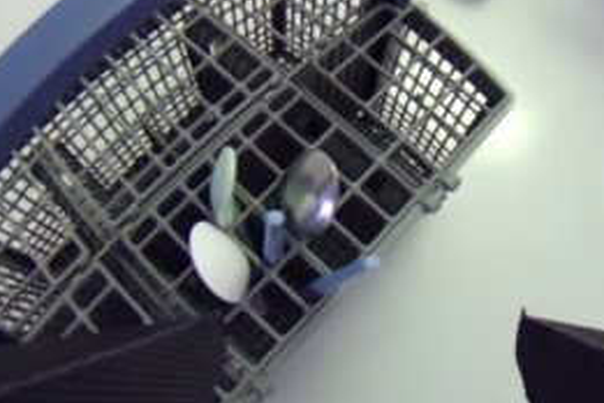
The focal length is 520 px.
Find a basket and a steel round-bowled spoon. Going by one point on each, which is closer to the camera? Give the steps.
Basket: pixel (343, 72), depth ≈ 21.2 cm
Steel round-bowled spoon: pixel (313, 184), depth ≈ 17.0 cm
Comparison: 17.0 < 21.2
Closer: steel round-bowled spoon
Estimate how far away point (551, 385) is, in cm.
8.9
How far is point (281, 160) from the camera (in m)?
0.200
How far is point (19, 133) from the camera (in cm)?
8.8
